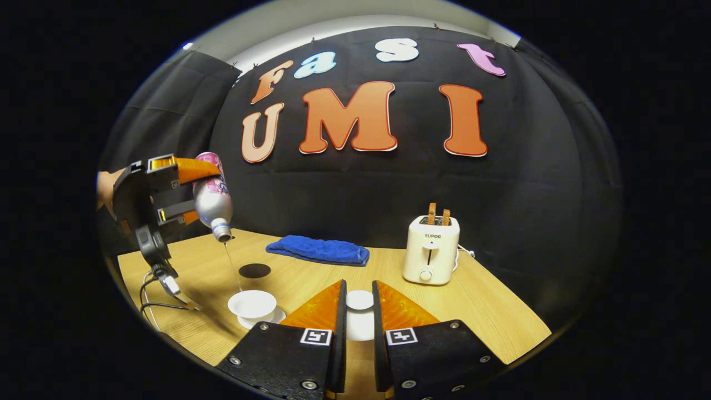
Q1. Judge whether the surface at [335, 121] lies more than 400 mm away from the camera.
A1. yes

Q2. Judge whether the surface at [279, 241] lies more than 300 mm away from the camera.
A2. yes

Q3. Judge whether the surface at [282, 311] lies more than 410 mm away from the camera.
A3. no

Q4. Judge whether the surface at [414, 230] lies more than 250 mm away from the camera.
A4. yes

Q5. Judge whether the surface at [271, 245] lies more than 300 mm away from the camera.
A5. yes

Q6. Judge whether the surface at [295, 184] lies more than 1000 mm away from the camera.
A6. no

